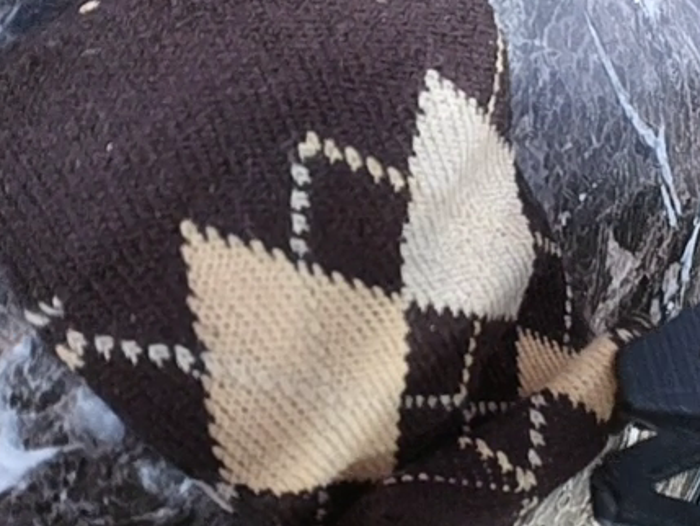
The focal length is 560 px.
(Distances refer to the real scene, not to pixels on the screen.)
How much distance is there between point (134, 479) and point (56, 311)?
2.9 cm

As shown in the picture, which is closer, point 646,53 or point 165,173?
point 165,173

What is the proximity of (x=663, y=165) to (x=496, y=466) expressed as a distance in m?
0.110

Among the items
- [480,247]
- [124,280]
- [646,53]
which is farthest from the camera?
[646,53]

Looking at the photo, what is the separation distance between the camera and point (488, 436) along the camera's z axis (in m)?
0.089

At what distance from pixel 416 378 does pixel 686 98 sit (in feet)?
0.454

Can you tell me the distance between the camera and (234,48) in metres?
0.067

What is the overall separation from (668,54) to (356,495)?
6.02 inches

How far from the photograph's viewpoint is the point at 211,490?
79 mm

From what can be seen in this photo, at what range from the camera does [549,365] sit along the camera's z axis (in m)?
0.105

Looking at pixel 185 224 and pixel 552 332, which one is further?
pixel 552 332

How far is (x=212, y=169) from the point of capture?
0.223ft

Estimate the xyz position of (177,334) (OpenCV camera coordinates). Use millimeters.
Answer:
(-22, 9, 68)

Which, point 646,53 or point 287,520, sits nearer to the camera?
point 287,520

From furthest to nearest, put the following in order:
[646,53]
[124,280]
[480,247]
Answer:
[646,53], [480,247], [124,280]

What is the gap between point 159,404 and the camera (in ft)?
0.228

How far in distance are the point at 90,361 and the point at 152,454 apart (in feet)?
0.063

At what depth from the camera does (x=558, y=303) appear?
0.107m

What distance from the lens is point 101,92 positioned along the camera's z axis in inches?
2.41

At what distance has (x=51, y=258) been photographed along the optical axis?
61 millimetres

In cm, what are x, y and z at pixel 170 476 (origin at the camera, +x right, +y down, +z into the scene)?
(-2.8, 3.2, 7.8)

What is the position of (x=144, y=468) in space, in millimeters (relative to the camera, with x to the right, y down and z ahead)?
(-31, 30, 75)

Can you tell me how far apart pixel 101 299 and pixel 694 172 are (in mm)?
175
